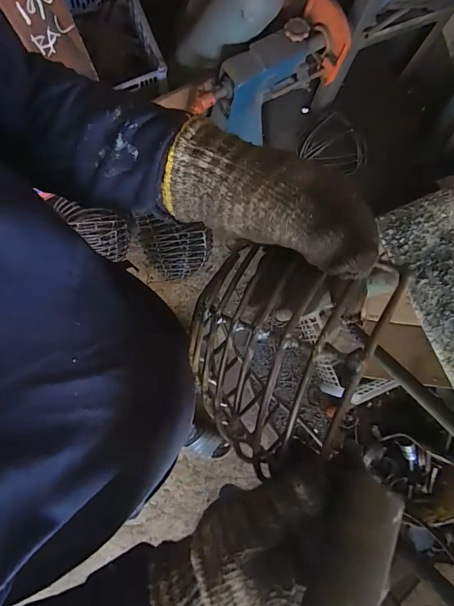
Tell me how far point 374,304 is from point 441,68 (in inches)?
37.09

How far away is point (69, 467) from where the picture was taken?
0.235m

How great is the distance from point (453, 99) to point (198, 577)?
1426mm

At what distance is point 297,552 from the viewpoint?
21.0 centimetres

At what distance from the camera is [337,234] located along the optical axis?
0.218 m

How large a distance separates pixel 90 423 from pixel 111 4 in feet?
5.065

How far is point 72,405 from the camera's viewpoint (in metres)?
0.243

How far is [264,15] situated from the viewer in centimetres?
91.0

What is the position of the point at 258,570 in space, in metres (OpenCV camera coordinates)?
(0.016, 0.142, 0.208)

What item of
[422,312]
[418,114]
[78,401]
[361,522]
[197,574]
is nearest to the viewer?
[361,522]

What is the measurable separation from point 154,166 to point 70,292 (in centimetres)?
10.4

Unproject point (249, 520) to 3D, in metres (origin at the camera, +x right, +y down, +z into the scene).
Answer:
(0.012, 0.121, 0.217)

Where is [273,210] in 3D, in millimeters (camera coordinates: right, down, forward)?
(27, -57, 220)

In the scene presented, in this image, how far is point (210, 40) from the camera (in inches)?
40.56

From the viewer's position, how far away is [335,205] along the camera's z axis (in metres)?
0.224

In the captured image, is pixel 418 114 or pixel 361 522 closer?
pixel 361 522

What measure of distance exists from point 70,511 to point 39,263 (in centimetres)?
15.5

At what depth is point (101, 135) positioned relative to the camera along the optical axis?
0.264m

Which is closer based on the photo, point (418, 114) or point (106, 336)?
point (106, 336)

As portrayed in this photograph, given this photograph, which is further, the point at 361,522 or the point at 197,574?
the point at 197,574

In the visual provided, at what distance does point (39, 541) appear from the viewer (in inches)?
8.36

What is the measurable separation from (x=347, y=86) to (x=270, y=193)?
62.93 inches

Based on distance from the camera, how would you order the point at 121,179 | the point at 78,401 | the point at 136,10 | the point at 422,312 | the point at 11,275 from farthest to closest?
1. the point at 136,10
2. the point at 422,312
3. the point at 121,179
4. the point at 78,401
5. the point at 11,275
